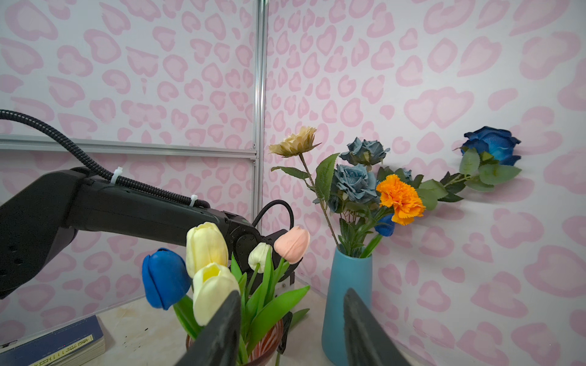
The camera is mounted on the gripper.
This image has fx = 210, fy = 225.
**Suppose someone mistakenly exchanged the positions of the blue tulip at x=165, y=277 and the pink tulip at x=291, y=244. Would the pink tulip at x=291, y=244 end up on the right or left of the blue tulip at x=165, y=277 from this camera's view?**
Left

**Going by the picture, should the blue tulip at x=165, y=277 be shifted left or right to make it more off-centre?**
Left

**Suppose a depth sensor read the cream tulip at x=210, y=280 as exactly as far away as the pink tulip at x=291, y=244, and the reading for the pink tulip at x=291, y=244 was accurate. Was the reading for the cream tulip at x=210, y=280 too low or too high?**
Too high

